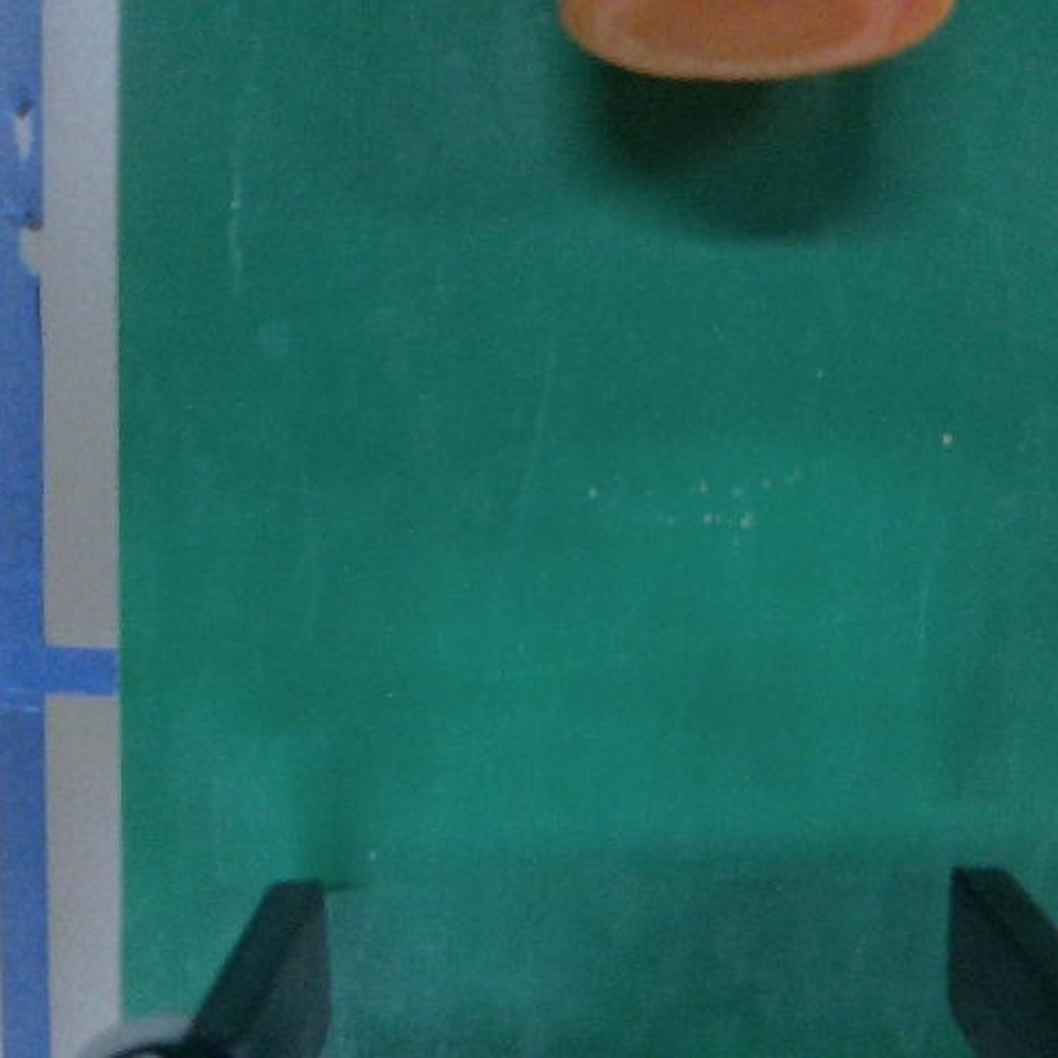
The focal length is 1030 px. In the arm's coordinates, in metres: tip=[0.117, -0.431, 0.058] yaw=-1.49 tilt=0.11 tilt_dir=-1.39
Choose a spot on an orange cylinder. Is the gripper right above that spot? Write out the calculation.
Orange cylinder: pixel (666, 38)
Where the gripper would land: (631, 898)
Gap right in the picture ≈ 0.001 m
Gap up in the picture ≈ 0.119 m
Picture right, in the arm's axes = (cos(yaw), sin(yaw)) = (cos(-1.49), sin(-1.49)) = (0.081, -0.997)
Picture up, in the arm's axes = (-sin(yaw), cos(yaw)) = (0.997, 0.081)
Move = gap right × picture right + gap up × picture up = 0.001 × (0.081, -0.997) + 0.119 × (0.997, 0.081) = (0.119, 0.009) m
New position = tip + move = (0.117, -0.431) + (0.119, 0.009) = (0.236, -0.422) m
Length of the move = √(0.119² + 0.009²) = 0.119 m
Lined up (within 0.02 m)? 0.119 ≥ 0.02, so no
